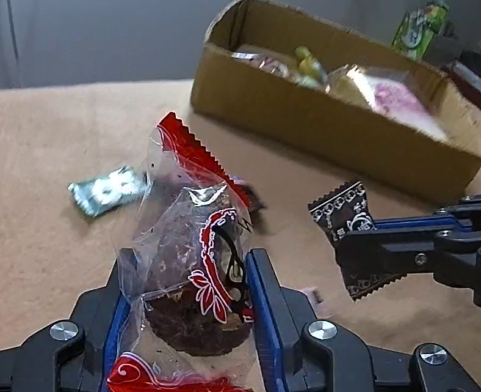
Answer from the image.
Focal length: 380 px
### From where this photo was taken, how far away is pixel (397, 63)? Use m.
0.384 metres

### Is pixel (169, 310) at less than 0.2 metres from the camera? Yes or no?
Yes

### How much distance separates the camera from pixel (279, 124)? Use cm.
28.8 centimetres

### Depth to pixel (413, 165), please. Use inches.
11.1 inches

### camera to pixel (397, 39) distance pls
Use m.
0.938 metres

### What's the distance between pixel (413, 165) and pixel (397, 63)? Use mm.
167 millimetres

